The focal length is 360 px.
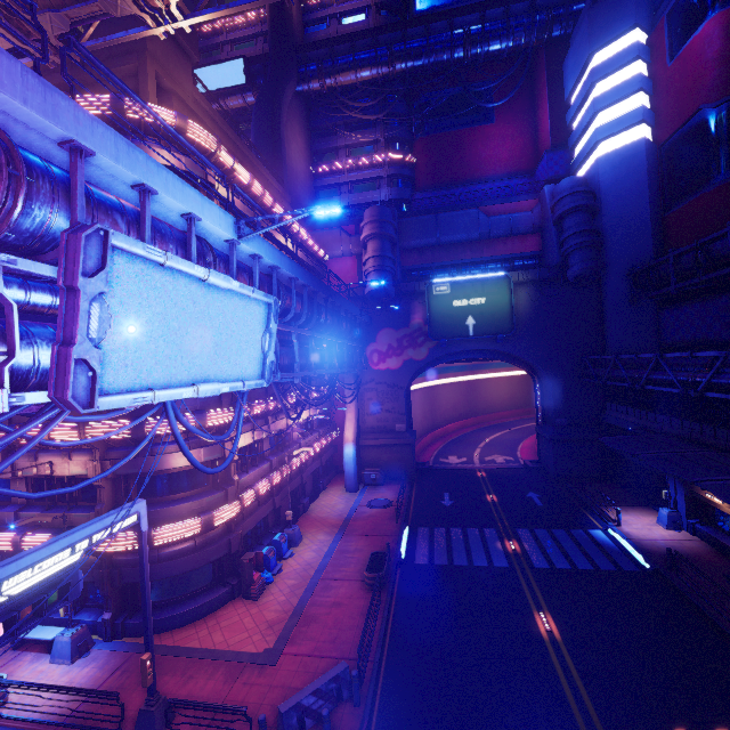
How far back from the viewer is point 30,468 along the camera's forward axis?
1661 centimetres

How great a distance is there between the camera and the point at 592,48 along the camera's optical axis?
31000 millimetres

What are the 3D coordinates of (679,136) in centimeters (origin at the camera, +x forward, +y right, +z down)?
(2617, 2253, -1640)

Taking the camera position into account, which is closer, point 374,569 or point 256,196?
point 374,569

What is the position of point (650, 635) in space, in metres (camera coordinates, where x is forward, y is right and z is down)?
(14.20, 11.11, 10.54)

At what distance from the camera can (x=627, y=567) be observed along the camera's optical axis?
18.8 meters

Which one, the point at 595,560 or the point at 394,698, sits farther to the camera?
the point at 595,560

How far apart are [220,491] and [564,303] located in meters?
31.0

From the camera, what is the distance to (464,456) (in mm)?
42312

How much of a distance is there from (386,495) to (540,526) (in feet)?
39.2

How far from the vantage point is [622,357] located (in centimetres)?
2502

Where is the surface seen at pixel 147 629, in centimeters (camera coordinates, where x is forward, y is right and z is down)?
(1148, -684, 831)

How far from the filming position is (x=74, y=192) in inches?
246

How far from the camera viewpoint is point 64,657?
14500 millimetres

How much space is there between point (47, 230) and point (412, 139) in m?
49.2

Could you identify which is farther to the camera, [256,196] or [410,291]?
[410,291]

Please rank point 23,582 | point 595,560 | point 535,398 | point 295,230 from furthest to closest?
point 535,398 → point 295,230 → point 595,560 → point 23,582

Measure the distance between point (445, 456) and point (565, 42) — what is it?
45.6 m

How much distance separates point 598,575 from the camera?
59.9 ft

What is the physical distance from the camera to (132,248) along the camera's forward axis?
6.58m

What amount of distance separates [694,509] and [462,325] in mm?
19960

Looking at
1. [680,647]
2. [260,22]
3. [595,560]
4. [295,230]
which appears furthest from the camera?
[260,22]

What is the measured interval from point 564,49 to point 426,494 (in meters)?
46.5
